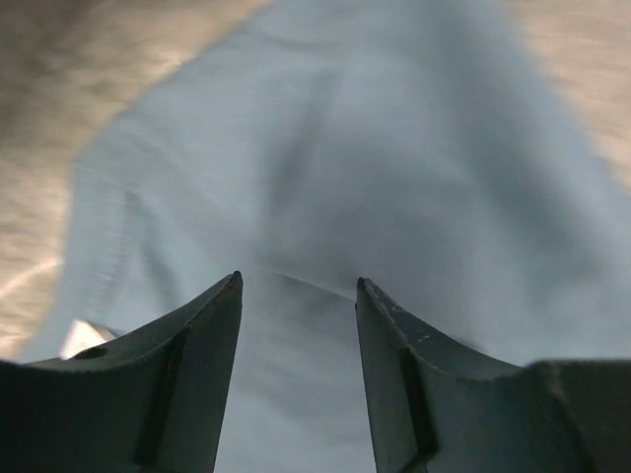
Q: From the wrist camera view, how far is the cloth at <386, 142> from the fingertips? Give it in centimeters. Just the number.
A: 7.6
